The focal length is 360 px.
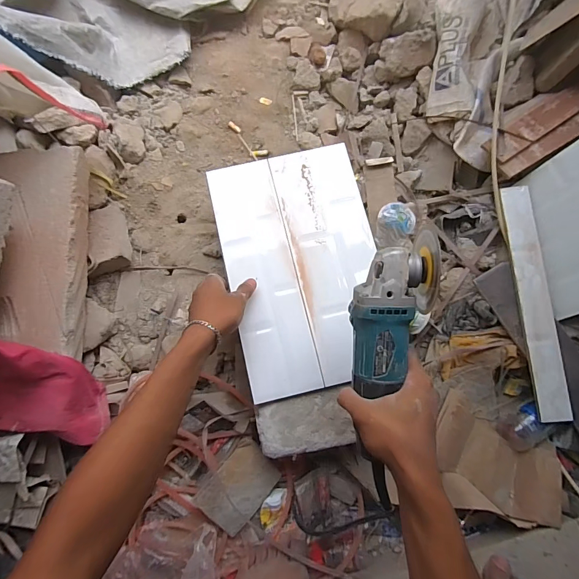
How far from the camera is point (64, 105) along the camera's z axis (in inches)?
19.33

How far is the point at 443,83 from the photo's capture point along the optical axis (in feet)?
2.145

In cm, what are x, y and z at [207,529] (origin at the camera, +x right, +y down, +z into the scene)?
(-12.9, 37.8, 57.0)

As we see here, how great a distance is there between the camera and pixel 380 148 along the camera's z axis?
2.391 feet

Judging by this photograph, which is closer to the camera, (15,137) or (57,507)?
(57,507)

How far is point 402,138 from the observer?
0.728m

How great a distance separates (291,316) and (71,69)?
1.936ft

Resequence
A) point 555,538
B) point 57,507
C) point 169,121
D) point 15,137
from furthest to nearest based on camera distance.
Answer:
point 169,121, point 15,137, point 555,538, point 57,507

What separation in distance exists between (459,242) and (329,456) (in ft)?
1.518

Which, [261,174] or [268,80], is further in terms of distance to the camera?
[268,80]

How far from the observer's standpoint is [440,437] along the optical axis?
576mm

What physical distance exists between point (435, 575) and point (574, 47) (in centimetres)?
76.6

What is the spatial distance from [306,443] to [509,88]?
0.706m

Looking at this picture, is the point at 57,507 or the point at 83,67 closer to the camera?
the point at 57,507

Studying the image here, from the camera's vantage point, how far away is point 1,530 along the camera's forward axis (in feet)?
1.792

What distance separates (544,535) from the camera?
546 millimetres

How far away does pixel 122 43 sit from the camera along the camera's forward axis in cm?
75.3

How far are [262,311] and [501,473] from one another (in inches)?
18.59

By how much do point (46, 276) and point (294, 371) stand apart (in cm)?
38.5

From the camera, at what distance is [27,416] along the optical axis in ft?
1.690

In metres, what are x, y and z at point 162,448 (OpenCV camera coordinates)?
(-0.144, 0.180, 0.409)

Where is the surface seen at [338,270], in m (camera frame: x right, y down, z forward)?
(0.081, -0.031, 0.594)

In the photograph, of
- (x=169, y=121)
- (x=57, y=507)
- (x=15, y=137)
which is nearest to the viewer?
(x=57, y=507)
